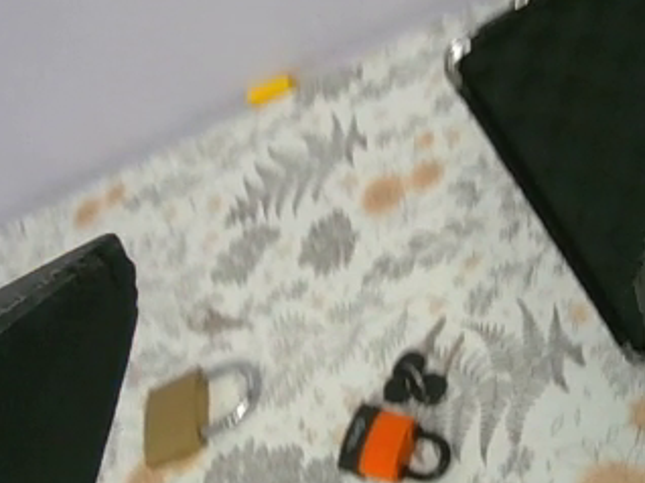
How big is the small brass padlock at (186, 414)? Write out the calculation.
Real size ≈ 10.0 cm
Edge pixels: (145, 435), (260, 378)
Size in the image = √((260 - 145)² + (435 - 378)²) = 128 px
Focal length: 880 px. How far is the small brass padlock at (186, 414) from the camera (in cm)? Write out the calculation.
Depth = focal length · real size / size in the image = 880 · 10.0 / 128 = 68.8 cm
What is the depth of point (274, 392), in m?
0.66
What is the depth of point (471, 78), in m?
0.44
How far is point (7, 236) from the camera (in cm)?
100.1
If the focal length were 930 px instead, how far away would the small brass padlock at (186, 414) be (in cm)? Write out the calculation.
Depth = focal length · real size / size in the image = 930 · 10.0 / 128 = 72.7 cm
